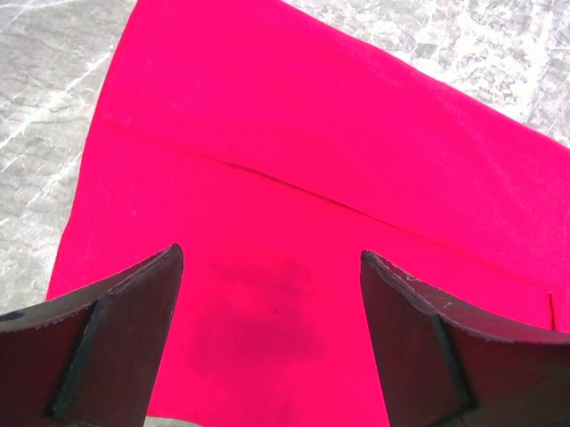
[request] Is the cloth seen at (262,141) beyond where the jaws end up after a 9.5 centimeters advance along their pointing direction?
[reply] yes
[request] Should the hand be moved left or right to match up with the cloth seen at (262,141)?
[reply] left
